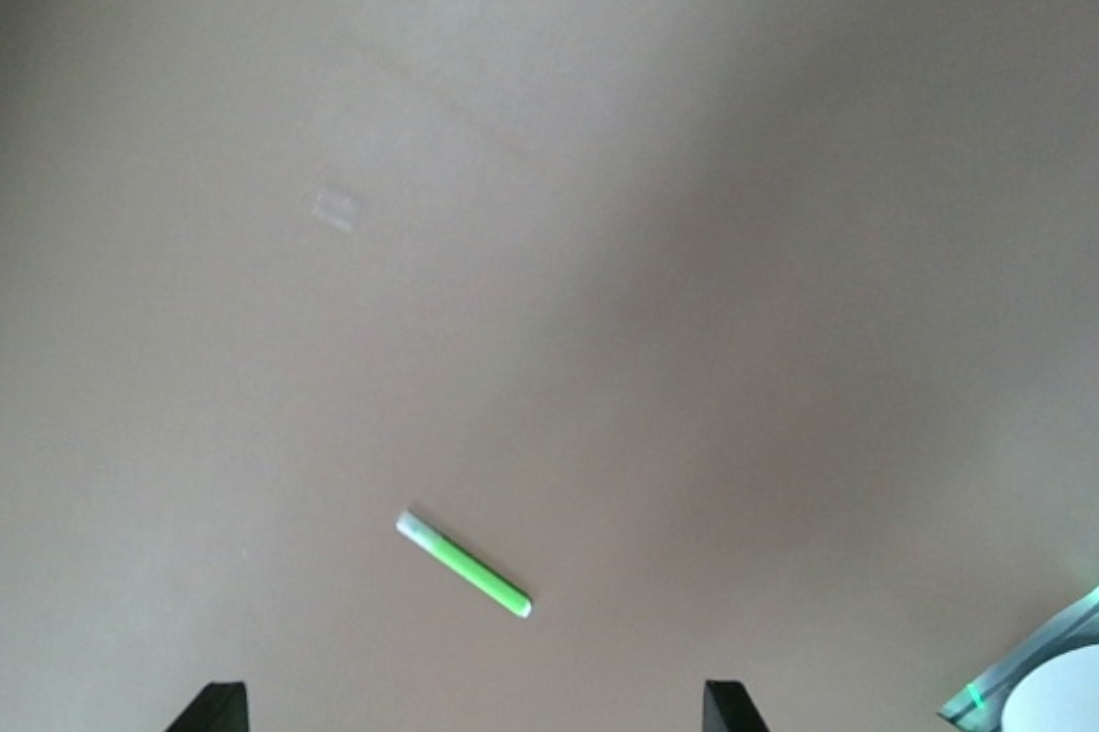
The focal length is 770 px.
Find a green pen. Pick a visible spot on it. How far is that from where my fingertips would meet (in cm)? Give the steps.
Where the fingertips would meet: pixel (478, 698), depth ≈ 16.4 cm
Green pen: pixel (434, 542), depth ≈ 61.4 cm
Ahead = object depth - fingertip depth = 61.4 - 16.4 = 45.0 cm
Right of the fingertips ≈ -6.3 cm
Down from the fingertips ≈ 4.6 cm
Straight-line distance = √(ahead² + right² + down²) = √(45.0² + (-6.3)² + 4.6²) = 45.7 cm
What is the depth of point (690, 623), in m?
0.635
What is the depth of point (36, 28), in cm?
47.8
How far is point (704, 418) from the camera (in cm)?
55.9
